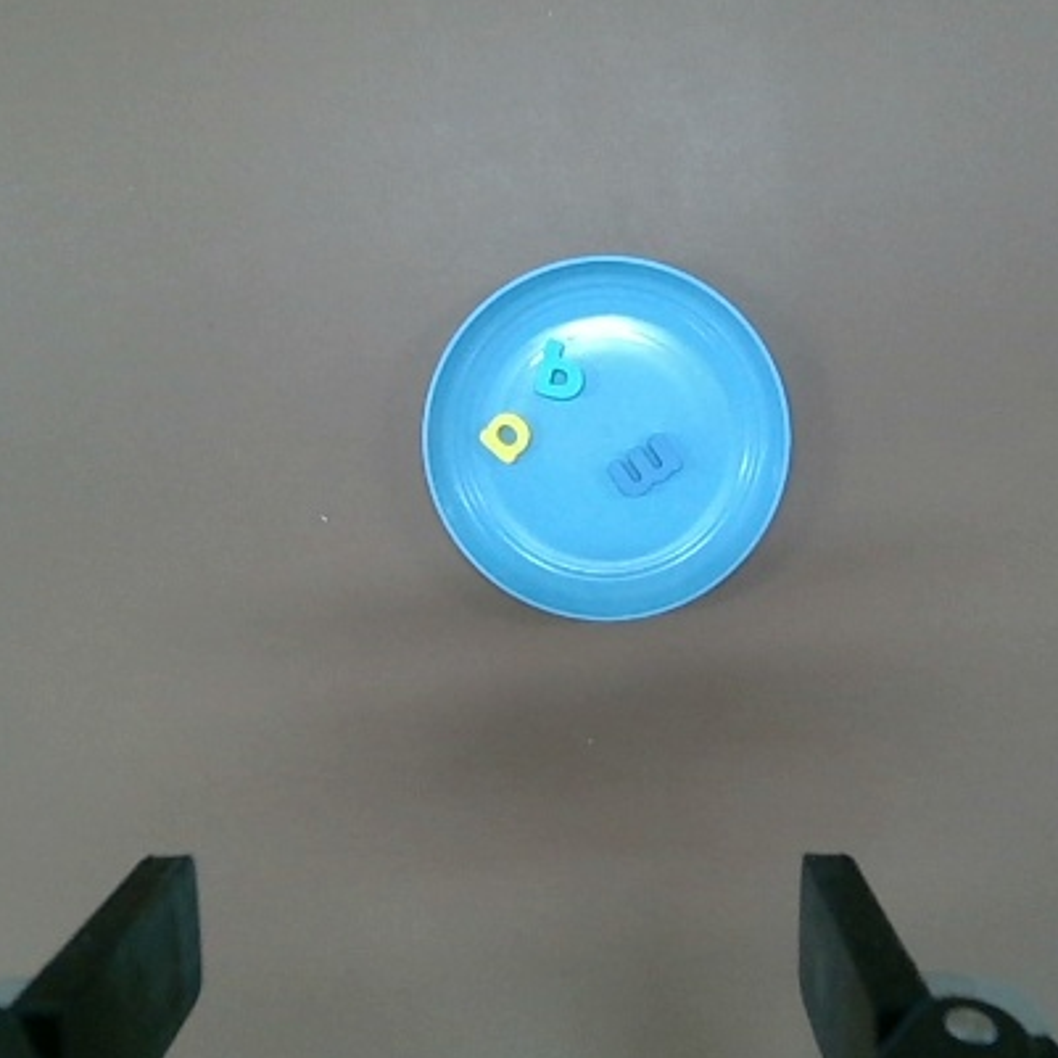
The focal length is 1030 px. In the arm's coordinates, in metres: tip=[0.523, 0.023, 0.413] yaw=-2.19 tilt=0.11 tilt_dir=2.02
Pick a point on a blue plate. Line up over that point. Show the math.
Blue plate: pixel (608, 439)
Going straight down, the gripper lands at: (586, 470)
Error right in the image ≈ 0.012 m
Error up in the image ≈ 0.017 m
Image right, in the arm's axes = (cos(yaw), sin(yaw)) = (cos(-2.19), sin(-2.19)) = (-0.580, -0.814)
Image up, in the arm's axes = (-sin(yaw), cos(yaw)) = (0.814, -0.580)
Move = error right × image right + error up × image up = 0.012 × (-0.580, -0.814) + 0.017 × (0.814, -0.580) = (0.007, -0.020) m
Target = tip + move = (0.523, 0.023) + (0.007, -0.020) = (0.530, 0.003) m
Length of the move = √(0.007² + (-0.020)²) = 0.021 m
Lined up before moving (within 0.02 m)? 0.021 ≥ 0.02, so no
